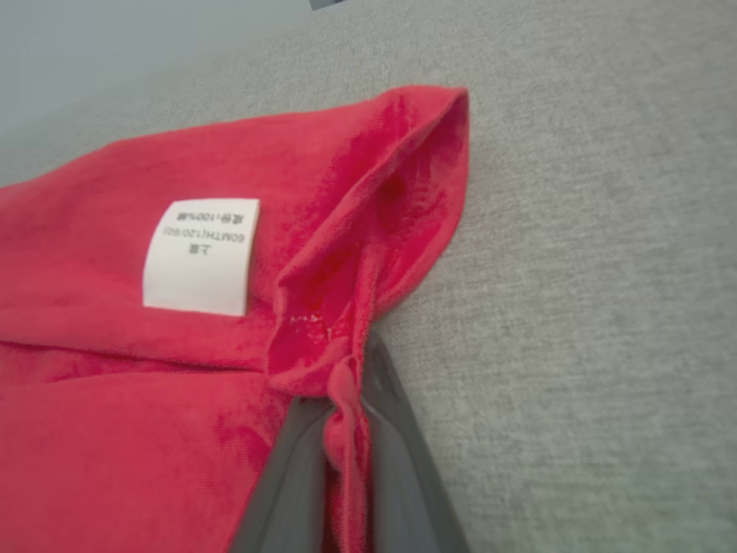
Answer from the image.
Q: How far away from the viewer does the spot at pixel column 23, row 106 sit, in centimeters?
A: 70.5 cm.
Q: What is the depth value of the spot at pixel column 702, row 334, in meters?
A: 0.077 m.
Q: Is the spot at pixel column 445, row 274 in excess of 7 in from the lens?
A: No.
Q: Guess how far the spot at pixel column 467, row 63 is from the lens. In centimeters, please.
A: 15.5 cm.
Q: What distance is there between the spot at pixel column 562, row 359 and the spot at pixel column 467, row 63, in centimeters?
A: 12.5 cm.
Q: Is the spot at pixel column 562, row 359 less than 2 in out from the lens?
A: No.
